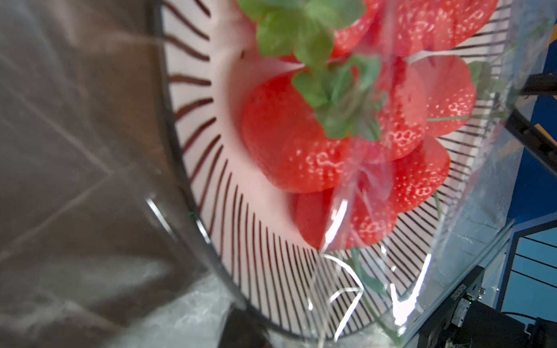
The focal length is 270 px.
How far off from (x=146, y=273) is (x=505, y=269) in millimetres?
762

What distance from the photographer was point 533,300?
23.92 inches

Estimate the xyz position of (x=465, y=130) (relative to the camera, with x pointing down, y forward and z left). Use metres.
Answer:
(-0.023, 0.162, -0.102)

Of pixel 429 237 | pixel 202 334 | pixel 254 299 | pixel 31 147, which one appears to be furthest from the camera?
pixel 429 237

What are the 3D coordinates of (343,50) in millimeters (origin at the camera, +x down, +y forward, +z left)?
(-30, 71, -16)

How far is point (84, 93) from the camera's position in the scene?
64mm

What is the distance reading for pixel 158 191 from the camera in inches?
3.30

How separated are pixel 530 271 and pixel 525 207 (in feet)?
0.408

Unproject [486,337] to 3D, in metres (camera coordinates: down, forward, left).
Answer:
(0.181, 0.354, -0.241)

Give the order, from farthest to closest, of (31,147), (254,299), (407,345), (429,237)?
(407,345), (429,237), (254,299), (31,147)

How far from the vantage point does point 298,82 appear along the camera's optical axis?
0.073 m

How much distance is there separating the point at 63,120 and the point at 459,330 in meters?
0.460

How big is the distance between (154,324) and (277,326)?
47 millimetres

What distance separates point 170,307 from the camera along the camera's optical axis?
97 mm

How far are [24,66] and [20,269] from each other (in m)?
0.049

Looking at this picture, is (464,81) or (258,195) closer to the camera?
(258,195)

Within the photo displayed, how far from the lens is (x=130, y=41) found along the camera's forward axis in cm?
6.8

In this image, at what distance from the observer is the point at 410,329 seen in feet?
0.987

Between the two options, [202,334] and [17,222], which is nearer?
[17,222]

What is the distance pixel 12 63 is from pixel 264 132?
0.206ft

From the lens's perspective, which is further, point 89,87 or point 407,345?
point 407,345

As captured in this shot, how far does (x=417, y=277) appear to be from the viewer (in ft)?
0.496

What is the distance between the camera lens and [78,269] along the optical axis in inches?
2.86
